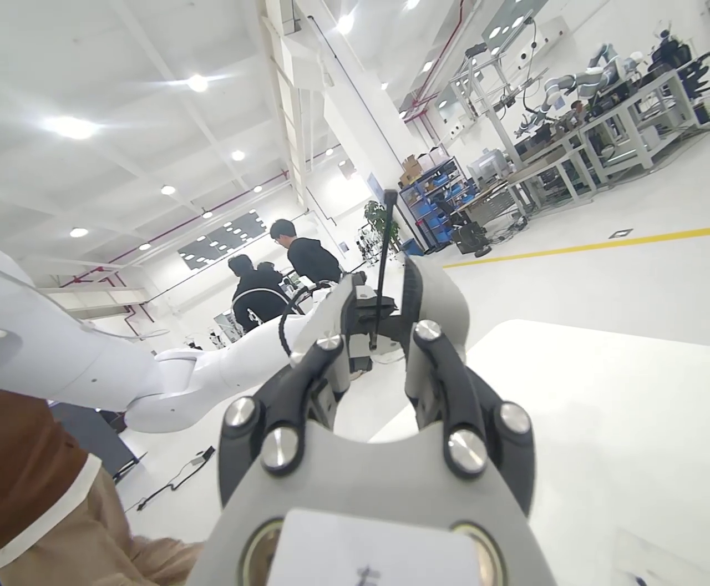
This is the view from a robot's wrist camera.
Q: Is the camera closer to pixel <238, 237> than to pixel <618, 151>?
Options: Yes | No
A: No
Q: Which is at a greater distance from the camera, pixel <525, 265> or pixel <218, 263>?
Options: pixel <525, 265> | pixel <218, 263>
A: pixel <218, 263>
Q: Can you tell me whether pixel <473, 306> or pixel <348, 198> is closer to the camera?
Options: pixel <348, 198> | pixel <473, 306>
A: pixel <473, 306>
